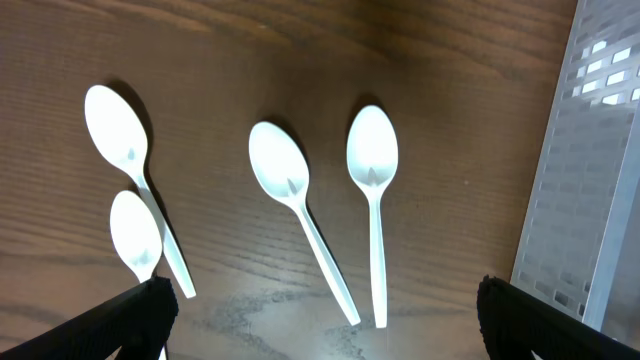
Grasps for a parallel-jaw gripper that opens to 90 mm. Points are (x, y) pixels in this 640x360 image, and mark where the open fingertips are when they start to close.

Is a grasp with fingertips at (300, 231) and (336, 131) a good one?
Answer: No

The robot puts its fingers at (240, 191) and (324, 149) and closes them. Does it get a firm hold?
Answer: Yes

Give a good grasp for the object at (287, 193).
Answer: [[246, 186], [316, 151]]

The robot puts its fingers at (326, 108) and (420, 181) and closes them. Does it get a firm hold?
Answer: Yes

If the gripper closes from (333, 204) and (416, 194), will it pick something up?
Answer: No

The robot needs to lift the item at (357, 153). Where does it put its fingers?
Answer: [[333, 154], [409, 155]]

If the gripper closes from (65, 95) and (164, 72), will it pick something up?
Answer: No

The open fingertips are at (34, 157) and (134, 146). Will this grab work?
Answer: No

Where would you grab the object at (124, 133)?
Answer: [[94, 152], [157, 134]]

